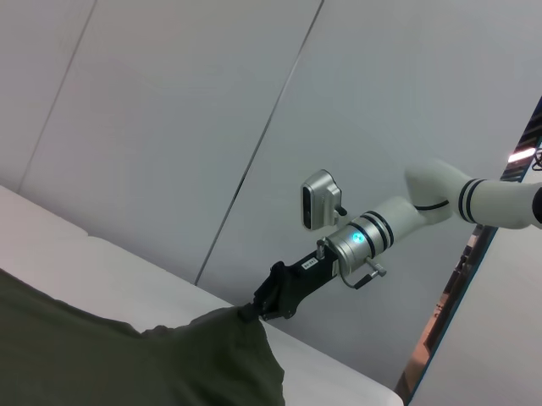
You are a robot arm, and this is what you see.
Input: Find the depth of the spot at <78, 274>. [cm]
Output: Its depth is about 69.3 centimetres.
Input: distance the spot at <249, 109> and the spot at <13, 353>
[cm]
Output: About 54.0 centimetres.
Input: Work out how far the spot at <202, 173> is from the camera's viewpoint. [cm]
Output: It's roughly 87.9 centimetres from the lens.
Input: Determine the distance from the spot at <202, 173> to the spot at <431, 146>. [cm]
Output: roughly 37.5 centimetres
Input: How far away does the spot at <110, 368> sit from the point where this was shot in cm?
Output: I'd say 47.7 centimetres.
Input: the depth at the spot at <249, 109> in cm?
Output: The camera is 85.9 centimetres from the spot at <249, 109>.
